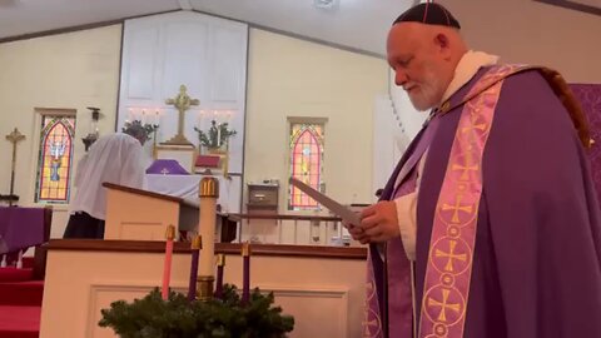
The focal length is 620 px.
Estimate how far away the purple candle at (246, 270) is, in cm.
154.1
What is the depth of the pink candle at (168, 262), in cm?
153.1
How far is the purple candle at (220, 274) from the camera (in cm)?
154.6
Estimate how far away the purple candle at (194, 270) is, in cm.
147.6
